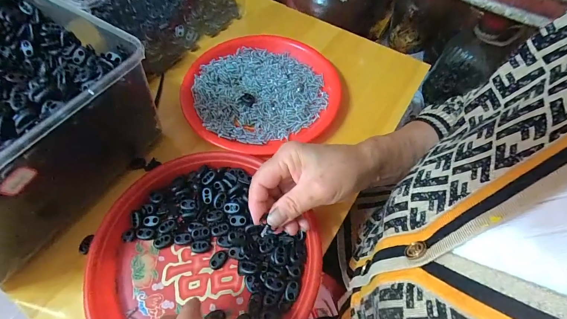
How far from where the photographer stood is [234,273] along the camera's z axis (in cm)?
31.3

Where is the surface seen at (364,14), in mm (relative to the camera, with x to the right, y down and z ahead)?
(317, -572, 1125)

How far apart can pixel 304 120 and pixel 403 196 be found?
20.6cm

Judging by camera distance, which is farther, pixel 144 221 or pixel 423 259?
pixel 144 221

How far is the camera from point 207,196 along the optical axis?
1.114 feet

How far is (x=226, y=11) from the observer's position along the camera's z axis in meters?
0.540

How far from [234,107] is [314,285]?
259 millimetres

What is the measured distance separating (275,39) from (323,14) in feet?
2.210

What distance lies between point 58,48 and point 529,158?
470mm

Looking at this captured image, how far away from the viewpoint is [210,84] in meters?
0.429

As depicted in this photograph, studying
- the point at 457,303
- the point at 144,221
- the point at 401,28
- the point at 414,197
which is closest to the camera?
the point at 457,303

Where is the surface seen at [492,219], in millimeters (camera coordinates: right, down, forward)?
(126, 36, 172)

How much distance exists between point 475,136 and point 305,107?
0.239m

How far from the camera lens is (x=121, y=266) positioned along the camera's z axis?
31.9 centimetres

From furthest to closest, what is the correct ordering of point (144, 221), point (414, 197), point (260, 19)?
point (260, 19)
point (144, 221)
point (414, 197)

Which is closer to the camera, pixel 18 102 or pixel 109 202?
pixel 18 102

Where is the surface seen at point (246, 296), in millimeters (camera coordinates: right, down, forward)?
(-39, 144, 300)

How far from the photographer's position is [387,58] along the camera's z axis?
503 mm

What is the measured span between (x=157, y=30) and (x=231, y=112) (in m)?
0.223

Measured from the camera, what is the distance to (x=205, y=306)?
0.298 metres

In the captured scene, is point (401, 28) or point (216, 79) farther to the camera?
point (401, 28)

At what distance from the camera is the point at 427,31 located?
3.397 ft

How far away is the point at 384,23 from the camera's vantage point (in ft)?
3.961
